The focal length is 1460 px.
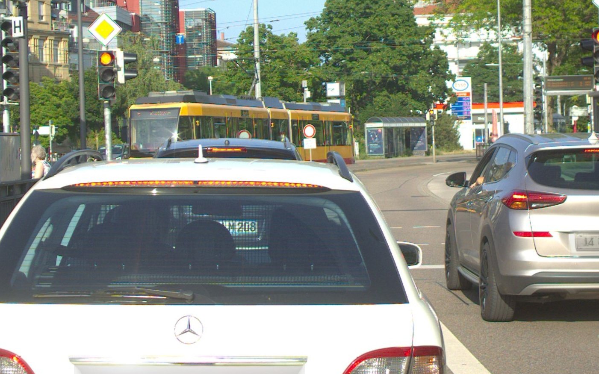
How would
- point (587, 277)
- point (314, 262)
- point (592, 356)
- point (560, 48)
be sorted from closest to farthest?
point (314, 262) → point (592, 356) → point (587, 277) → point (560, 48)

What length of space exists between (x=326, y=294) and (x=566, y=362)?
20.5ft

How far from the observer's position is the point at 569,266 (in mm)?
11886

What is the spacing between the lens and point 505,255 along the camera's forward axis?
40.6 feet

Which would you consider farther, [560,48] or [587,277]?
[560,48]

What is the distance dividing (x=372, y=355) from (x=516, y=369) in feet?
19.3

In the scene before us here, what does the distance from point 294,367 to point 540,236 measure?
777 cm

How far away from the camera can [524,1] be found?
70.2 metres

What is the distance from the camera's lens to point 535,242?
12.2 metres

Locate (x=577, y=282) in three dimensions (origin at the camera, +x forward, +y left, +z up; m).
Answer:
(11.84, -2.24, -0.76)

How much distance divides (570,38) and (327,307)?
7031 centimetres

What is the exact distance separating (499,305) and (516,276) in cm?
45

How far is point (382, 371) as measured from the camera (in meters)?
4.49

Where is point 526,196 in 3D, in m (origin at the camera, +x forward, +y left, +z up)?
(12.07, -1.86, -0.08)

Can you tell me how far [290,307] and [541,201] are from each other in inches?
309

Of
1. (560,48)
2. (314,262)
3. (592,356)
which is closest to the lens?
(314,262)

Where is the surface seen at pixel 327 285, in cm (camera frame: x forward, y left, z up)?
(452, -9, -30)

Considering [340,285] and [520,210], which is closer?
[340,285]

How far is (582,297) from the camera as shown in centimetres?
1206

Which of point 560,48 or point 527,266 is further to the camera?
point 560,48

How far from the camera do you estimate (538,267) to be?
39.2 ft

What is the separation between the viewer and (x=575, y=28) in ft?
226

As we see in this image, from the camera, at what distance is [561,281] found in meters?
11.9
